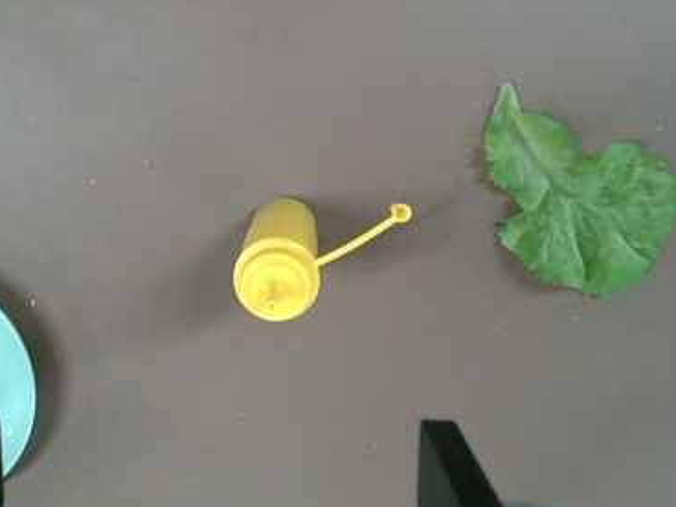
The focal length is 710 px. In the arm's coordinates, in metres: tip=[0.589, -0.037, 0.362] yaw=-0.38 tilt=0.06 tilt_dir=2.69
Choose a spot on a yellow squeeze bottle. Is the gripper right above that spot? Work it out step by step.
Yellow squeeze bottle: pixel (278, 267)
Going straight down, the gripper lands at: (266, 233)
Error right in the image ≈ 0.007 m
Error up in the image ≈ -0.013 m
Image right, in the arm's axes = (cos(yaw), sin(yaw)) = (cos(-0.38), sin(-0.38)) = (0.929, -0.371)
Image up, in the arm's axes = (-sin(yaw), cos(yaw)) = (0.371, 0.929)
Move = error right × image right + error up × image up = 0.007 × (0.929, -0.371) + (-0.013) × (0.371, 0.929) = (0.002, -0.015) m
Target = tip + move = (0.589, -0.037) + (0.002, -0.015) = (0.591, -0.052) m
Length of the move = √(0.002² + (-0.015)²) = 0.015 m
Lined up (within 0.02 m)? 0.015 < 0.02, so yes
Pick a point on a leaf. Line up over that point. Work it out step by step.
Leaf: pixel (592, 225)
Going straight down, the gripper lands at: (266, 233)
Error right in the image ≈ 0.228 m
Error up in the image ≈ -0.016 m
Image right, in the arm's axes = (cos(yaw), sin(yaw)) = (cos(-0.38), sin(-0.38)) = (0.929, -0.371)
Image up, in the arm's axes = (-sin(yaw), cos(yaw)) = (0.371, 0.929)
Move = error right × image right + error up × image up = 0.228 × (0.929, -0.371) + (-0.016) × (0.371, 0.929) = (0.206, -0.099) m
Target = tip + move = (0.589, -0.037) + (0.206, -0.099) = (0.795, -0.136) m
Length of the move = √(0.206² + (-0.099)²) = 0.229 m
Lined up before moving (within 0.02 m)? 0.229 ≥ 0.02, so no
